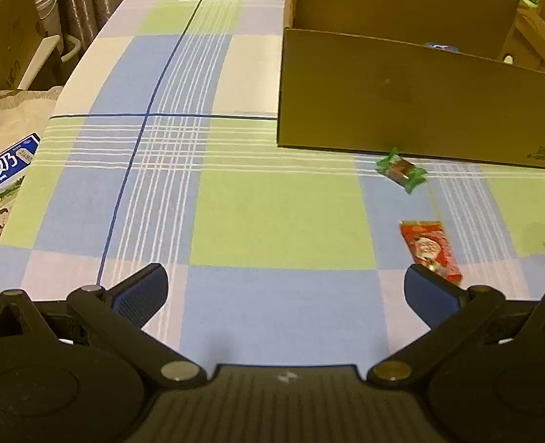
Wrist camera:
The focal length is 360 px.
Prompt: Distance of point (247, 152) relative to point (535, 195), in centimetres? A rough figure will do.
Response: 32 centimetres

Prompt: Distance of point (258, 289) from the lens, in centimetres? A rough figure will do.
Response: 27 centimetres

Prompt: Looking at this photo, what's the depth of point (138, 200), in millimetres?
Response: 312 millimetres

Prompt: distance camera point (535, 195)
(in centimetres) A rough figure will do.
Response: 33 centimetres

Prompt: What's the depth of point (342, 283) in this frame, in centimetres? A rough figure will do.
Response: 28 centimetres

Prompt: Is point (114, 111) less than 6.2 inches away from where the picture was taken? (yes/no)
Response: no

